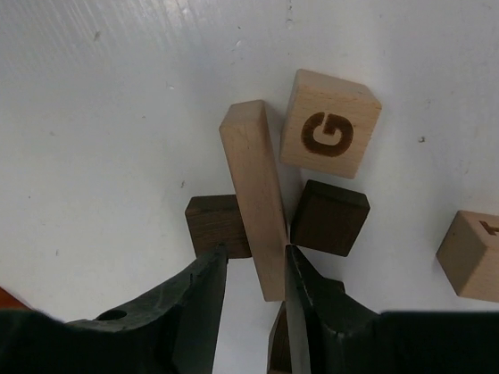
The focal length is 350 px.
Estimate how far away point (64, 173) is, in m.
0.173
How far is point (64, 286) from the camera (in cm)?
21.5
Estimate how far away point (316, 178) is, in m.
0.165
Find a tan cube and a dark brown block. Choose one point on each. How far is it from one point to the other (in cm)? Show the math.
Tan cube: pixel (493, 261), depth ≈ 14.7 cm
Dark brown block: pixel (332, 213), depth ≈ 15.7 cm
Difference across the image ≈ 7.0 cm
Depth difference = 15.7 − 14.7 = 1.0 cm
Total distance = √(difference across the image² + depth difference²) = √(7.0² + 1.0²) = 7.1 cm
